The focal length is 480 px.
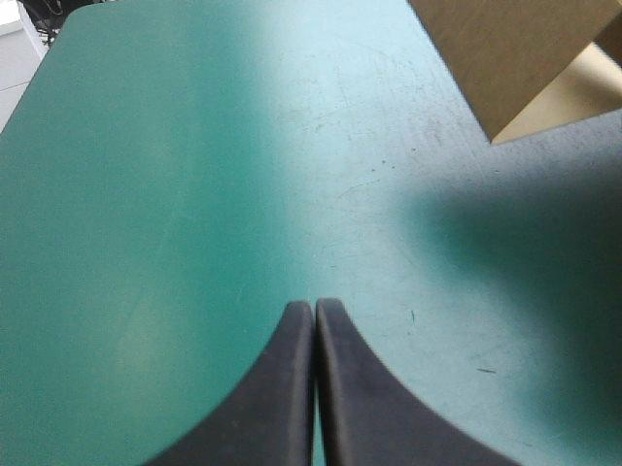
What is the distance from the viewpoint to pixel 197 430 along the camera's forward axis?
6.7 cm

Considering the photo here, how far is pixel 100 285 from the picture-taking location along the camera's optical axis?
30.6cm

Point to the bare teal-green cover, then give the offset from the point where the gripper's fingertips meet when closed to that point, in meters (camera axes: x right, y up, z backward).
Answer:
(194,194), offset (-0.085, 0.042, -0.236)

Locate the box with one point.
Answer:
[505, 59]

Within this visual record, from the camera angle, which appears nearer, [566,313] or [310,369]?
[310,369]

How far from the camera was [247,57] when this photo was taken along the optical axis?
488 mm

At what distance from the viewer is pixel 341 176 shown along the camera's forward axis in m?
0.360

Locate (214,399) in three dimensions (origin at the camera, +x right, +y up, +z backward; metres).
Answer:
(-0.048, -0.099, -0.251)

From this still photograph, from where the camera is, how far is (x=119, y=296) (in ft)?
0.981

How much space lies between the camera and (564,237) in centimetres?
30.2

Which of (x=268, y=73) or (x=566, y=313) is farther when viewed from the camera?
(x=268, y=73)

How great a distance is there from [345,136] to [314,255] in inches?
4.89

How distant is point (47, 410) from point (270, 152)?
226mm

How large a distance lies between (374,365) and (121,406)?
213 mm

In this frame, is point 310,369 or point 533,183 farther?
point 533,183

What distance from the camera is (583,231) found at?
304mm

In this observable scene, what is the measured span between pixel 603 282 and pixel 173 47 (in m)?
0.445

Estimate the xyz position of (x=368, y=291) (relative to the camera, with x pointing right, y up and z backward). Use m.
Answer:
(0.037, -0.050, -0.289)

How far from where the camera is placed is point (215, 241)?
0.323 m
